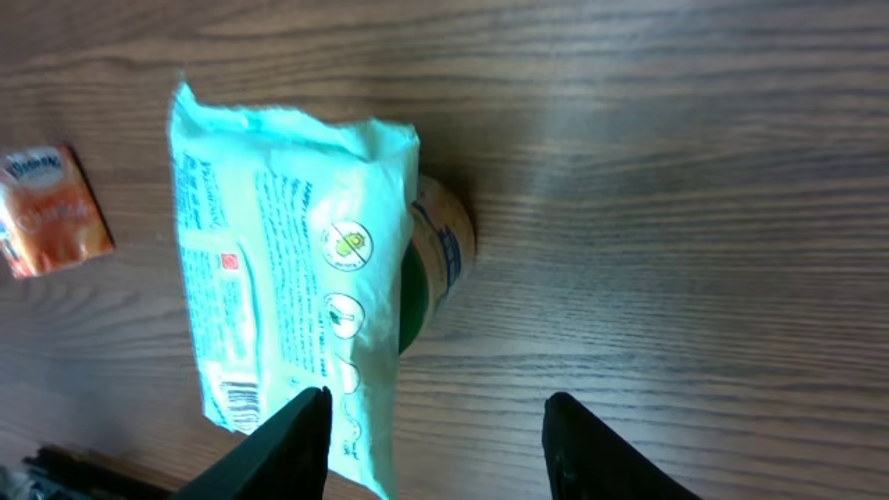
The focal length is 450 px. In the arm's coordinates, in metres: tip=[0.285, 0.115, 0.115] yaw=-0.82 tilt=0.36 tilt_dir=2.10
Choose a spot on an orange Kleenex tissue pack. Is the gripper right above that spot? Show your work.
Orange Kleenex tissue pack: at (53, 234)
Going straight down, the gripper lands at: (537, 238)
Error right in the picture ≈ -0.302 m
Error up in the picture ≈ -0.026 m
Picture right, in the arm's axes = (cos(yaw), sin(yaw)) = (cos(-0.82), sin(-0.82)) = (0.682, -0.731)
Picture up, in the arm's axes = (-sin(yaw), cos(yaw)) = (0.731, 0.682)
Move = error right * picture right + error up * picture up = -0.302 * (0.682, -0.731) + (-0.026) * (0.731, 0.682) = (-0.225, 0.203) m
New position = tip + move = (0.285, 0.115) + (-0.225, 0.203) = (0.060, 0.318) m
Distance to move = sqrt((-0.225)^2 + 0.203^2) = 0.303 m
Lined up (within 0.02 m)? 0.303 >= 0.02, so no
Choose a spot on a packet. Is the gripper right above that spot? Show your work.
Packet: at (297, 186)
Going straight down, the gripper lands at: (537, 238)
Error right in the picture ≈ -0.043 m
Error up in the picture ≈ 0.042 m
Picture right, in the arm's axes = (cos(yaw), sin(yaw)) = (cos(-0.82), sin(-0.82)) = (0.682, -0.731)
Picture up, in the arm's axes = (-sin(yaw), cos(yaw)) = (0.731, 0.682)
Move = error right * picture right + error up * picture up = -0.043 * (0.682, -0.731) + 0.042 * (0.731, 0.682) = (0.001, 0.060) m
New position = tip + move = (0.285, 0.115) + (0.001, 0.060) = (0.286, 0.175) m
Distance to move = sqrt(0.001^2 + 0.060^2) = 0.060 m
Lined up (within 0.02 m)? 0.060 >= 0.02, so no
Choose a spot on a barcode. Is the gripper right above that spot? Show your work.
Barcode: at (242, 390)
Going straight down, the gripper lands at: (537, 238)
Error right in the picture ≈ -0.072 m
Error up in the picture ≈ -0.026 m
Picture right, in the arm's axes = (cos(yaw), sin(yaw)) = (cos(-0.82), sin(-0.82)) = (0.682, -0.731)
Picture up, in the arm's axes = (-sin(yaw), cos(yaw)) = (0.731, 0.682)
Move = error right * picture right + error up * picture up = -0.072 * (0.682, -0.731) + (-0.026) * (0.731, 0.682) = (-0.068, 0.035) m
New position = tip + move = (0.285, 0.115) + (-0.068, 0.035) = (0.217, 0.150) m
Distance to move = sqrt((-0.068)^2 + 0.035^2) = 0.076 m
Lined up (within 0.02 m)? 0.076 >= 0.02, so no
